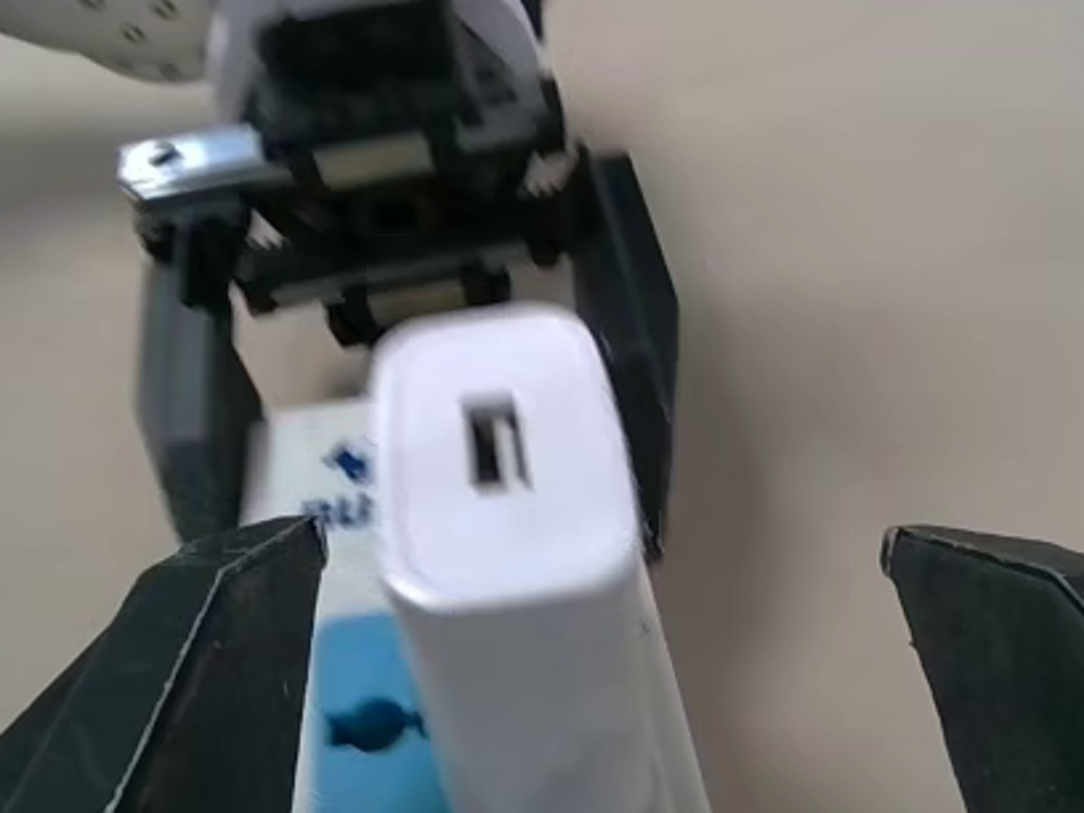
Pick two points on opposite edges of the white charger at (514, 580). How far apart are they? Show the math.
Real size ~ 2.0 cm
Edges: (388, 592), (639, 569)
Size in pixels = sqrt((639 - 388)**2 + (592 - 569)**2) = 252 px
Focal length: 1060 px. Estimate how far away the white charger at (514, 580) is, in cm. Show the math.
Distance = focal length * real size / size in pixels = 1060 * 2.0 / 252 = 8.4 cm
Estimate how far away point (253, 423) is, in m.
0.164
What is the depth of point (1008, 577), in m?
0.083
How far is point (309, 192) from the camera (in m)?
0.166
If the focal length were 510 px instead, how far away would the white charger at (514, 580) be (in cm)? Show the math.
Distance = focal length * real size / size in pixels = 510 * 2.0 / 252 = 4.0 cm
